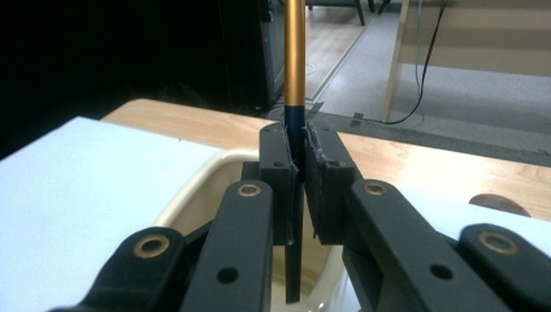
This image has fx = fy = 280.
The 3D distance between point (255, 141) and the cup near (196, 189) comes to 24.4 cm.
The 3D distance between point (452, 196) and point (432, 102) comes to 165.2 cm.
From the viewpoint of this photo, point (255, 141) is 38.3 cm away.
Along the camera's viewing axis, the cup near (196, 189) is 14.2 cm out.
